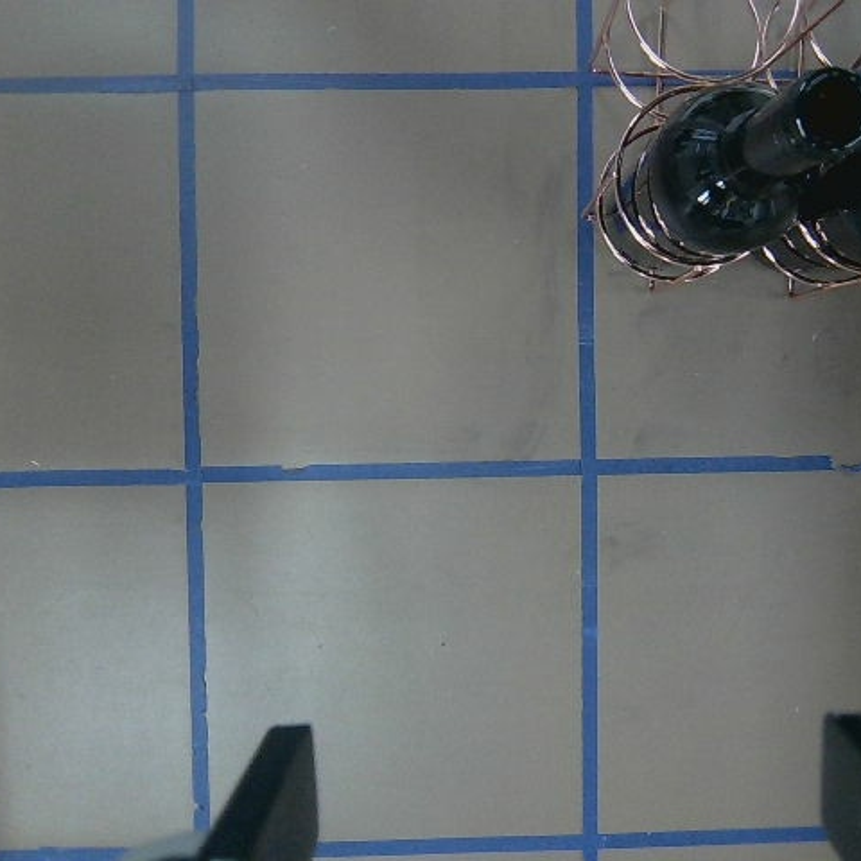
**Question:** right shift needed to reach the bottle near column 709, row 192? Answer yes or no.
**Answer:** Yes

